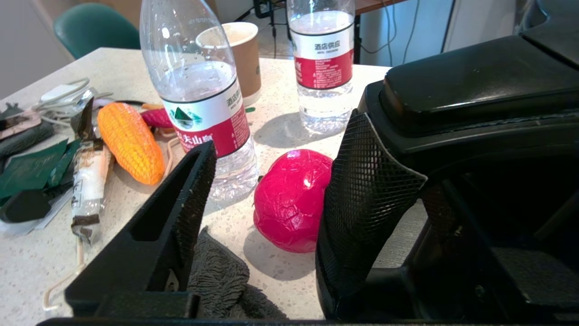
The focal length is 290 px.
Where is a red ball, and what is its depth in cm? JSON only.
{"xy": [290, 189], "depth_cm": 21.0}
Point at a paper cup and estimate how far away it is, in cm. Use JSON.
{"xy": [240, 30], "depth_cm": 38.8}
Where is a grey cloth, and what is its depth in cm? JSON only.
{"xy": [234, 300], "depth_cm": 20.2}
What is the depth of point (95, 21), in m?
1.05
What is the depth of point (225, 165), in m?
0.26
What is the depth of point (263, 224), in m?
0.22
